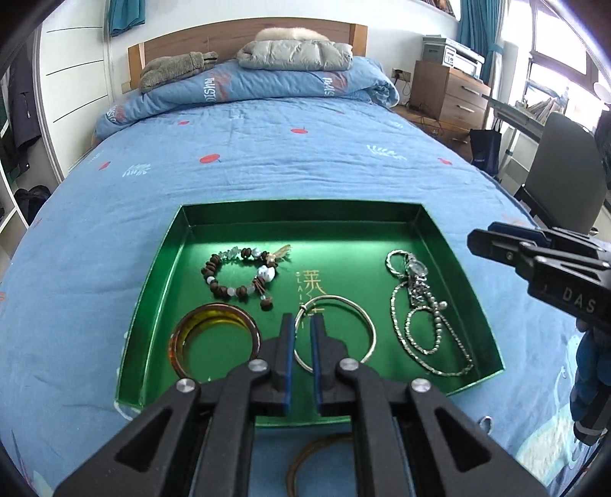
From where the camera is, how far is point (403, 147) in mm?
529

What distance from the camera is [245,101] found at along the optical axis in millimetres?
833

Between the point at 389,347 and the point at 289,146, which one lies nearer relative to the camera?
the point at 389,347

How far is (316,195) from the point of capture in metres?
0.329

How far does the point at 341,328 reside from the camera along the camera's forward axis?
0.188m

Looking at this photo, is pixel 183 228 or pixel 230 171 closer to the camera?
pixel 183 228

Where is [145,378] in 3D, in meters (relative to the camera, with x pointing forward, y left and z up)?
(0.141, 0.128, -0.098)

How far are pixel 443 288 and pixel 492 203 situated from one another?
33.6cm

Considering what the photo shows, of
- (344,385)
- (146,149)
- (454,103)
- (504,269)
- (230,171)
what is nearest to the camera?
(344,385)

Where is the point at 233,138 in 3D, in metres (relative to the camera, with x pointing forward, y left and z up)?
(0.496, 0.165, 0.285)

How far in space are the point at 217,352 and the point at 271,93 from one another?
107.0 centimetres

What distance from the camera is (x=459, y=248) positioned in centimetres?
26.7

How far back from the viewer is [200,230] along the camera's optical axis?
0.262 m

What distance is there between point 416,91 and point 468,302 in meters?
1.872

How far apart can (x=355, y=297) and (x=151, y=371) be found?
19.3 centimetres

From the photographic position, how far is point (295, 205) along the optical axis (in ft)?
0.850

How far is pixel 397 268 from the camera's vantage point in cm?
23.5

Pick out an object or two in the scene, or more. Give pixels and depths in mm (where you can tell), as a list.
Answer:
- folded blue quilt [248, 88]: 820 mm
- beaded bracelet [239, 277]
- brown ring [317, 455]
- green tray [160, 268]: 196 mm
- thin silver bangle [336, 336]
- silver watch [414, 270]: 217 mm
